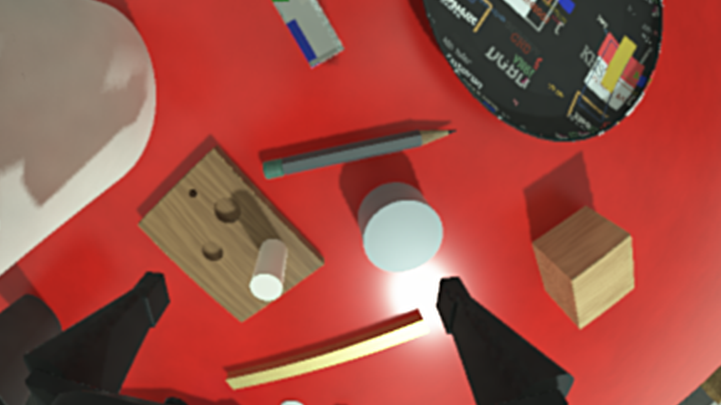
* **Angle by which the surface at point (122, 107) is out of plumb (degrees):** 2°
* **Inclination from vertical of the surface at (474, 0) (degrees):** 90°
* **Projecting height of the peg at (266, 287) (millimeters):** 39 mm
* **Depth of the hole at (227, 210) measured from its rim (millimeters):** 6 mm
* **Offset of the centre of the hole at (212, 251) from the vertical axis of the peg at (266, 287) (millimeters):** 39 mm
